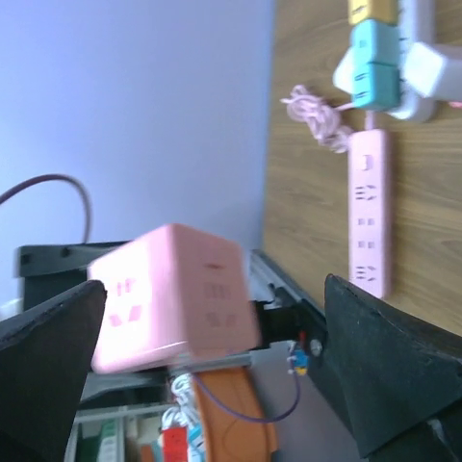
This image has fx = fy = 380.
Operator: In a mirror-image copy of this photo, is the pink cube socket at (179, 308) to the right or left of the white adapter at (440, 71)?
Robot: right
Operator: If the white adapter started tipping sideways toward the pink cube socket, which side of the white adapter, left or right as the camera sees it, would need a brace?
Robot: left
